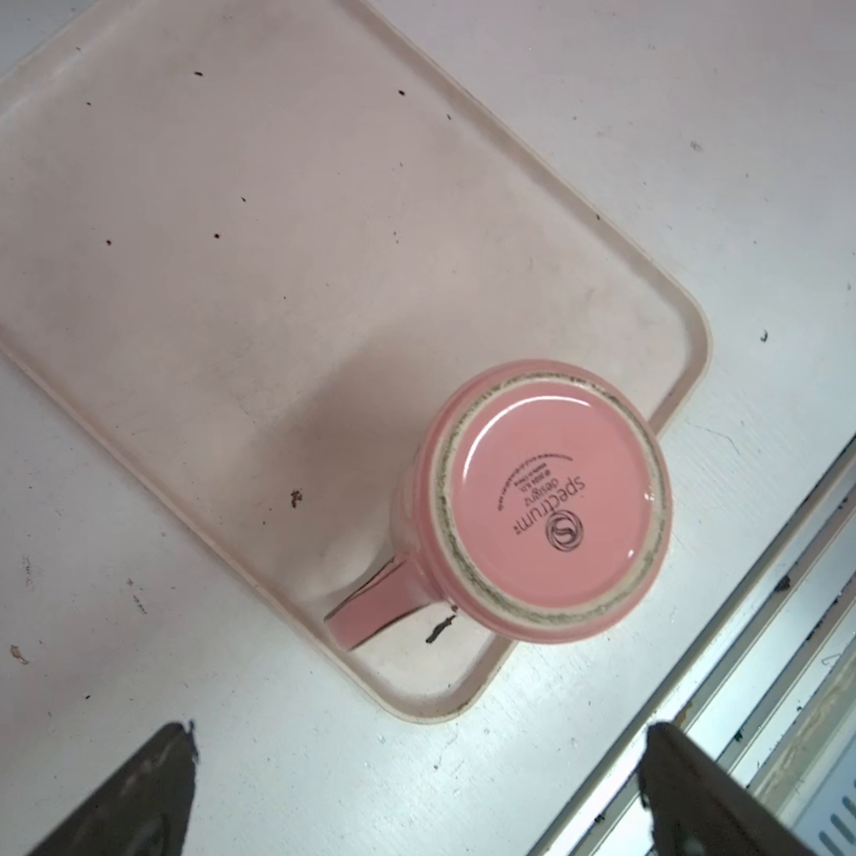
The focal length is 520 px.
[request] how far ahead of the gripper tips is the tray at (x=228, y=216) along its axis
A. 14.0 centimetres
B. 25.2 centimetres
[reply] B.
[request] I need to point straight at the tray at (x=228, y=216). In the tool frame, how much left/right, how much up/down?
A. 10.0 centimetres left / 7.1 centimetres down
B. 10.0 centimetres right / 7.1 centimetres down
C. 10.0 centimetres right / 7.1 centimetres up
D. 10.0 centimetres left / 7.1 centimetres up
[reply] D.
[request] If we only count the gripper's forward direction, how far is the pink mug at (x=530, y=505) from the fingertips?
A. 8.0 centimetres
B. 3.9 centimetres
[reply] A.
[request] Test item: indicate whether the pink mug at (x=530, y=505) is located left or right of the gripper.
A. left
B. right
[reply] B.
